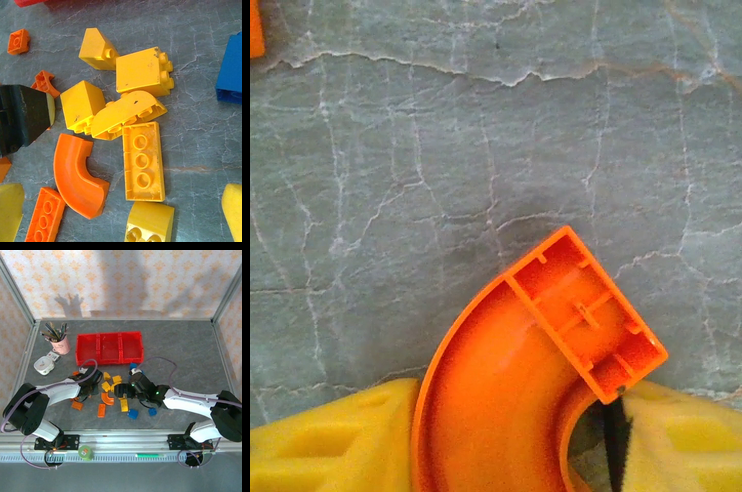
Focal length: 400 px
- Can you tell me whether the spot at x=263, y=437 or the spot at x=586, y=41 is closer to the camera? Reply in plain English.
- That would be the spot at x=263, y=437.
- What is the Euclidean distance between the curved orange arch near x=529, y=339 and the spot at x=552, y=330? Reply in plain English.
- About 0.8 centimetres apart.
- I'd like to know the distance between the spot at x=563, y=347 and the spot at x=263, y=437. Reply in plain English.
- I'd say 5.3 centimetres.
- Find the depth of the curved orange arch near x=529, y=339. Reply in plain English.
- I'd estimate 8.3 centimetres.
